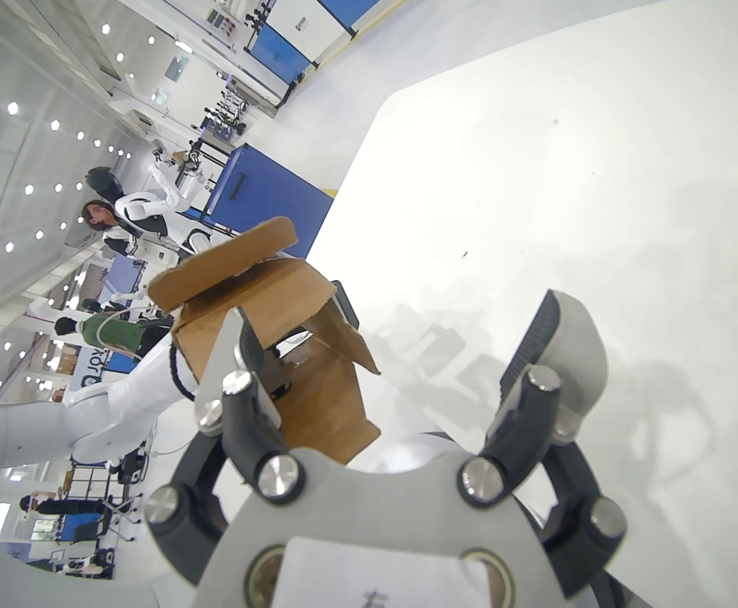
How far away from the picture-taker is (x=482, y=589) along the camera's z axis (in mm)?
41

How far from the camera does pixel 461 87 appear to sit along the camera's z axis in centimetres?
52.2

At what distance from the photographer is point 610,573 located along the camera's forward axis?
0.18 m

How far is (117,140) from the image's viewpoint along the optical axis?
4.96 metres

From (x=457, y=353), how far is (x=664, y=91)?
0.36 m

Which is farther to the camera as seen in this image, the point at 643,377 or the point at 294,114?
the point at 294,114

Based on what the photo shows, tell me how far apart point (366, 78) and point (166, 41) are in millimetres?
4648

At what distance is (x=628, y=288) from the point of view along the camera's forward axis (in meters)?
0.24

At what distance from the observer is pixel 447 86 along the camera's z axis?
21.91 inches

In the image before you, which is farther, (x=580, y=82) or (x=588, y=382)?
(x=580, y=82)

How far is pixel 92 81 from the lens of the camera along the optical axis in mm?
4288

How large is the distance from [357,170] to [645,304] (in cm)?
63.8

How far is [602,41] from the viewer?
34.1 cm

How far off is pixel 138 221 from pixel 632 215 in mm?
2648

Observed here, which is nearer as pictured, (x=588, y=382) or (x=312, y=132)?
(x=588, y=382)

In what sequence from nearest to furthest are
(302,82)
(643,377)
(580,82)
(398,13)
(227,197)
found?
(643,377) → (580,82) → (227,197) → (398,13) → (302,82)

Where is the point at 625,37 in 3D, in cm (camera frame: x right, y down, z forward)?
(31.0, -32.1, 31.8)

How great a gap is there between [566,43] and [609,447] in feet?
1.72

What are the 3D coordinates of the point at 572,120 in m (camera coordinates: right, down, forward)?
(0.242, -0.214, 0.337)

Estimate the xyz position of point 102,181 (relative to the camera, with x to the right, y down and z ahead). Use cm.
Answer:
(-193.5, -77.9, 179.4)

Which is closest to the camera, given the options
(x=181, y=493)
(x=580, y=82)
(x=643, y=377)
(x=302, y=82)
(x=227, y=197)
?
(x=181, y=493)

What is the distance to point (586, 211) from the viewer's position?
291mm

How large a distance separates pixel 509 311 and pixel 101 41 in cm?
732.1
